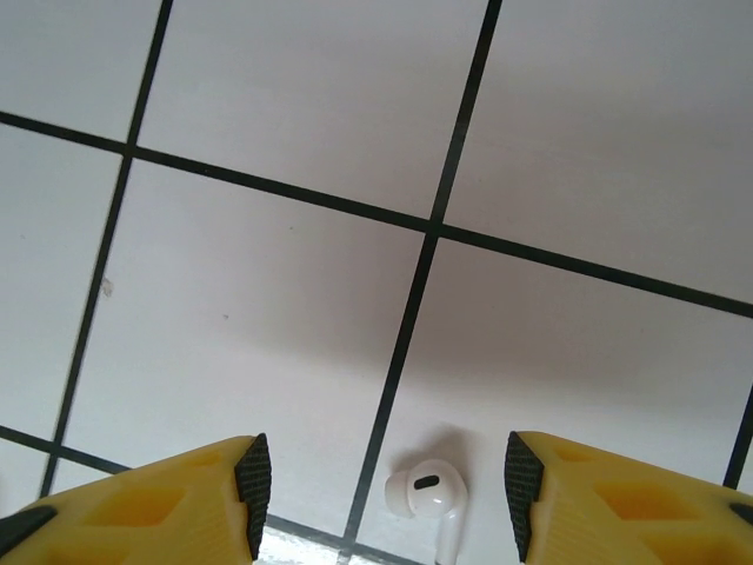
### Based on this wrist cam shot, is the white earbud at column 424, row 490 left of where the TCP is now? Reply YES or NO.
NO

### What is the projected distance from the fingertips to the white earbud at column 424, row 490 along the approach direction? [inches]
1 in

